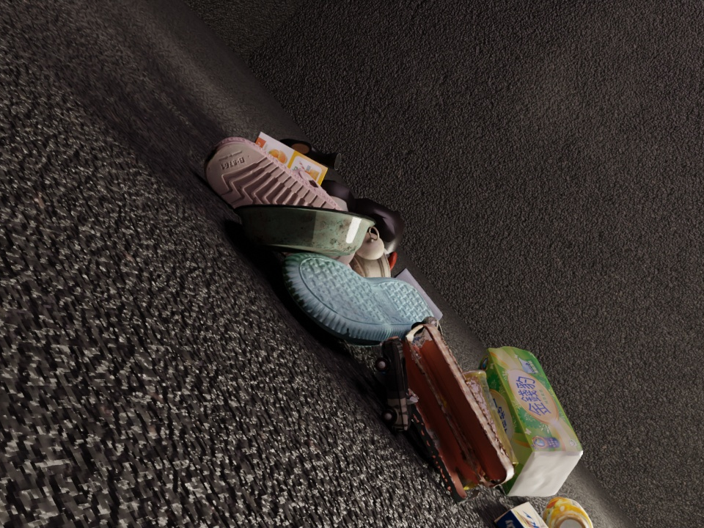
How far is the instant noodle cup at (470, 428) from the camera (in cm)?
75.6
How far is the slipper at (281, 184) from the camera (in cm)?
84.3
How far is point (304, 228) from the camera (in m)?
0.724
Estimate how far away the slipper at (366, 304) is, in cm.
79.3
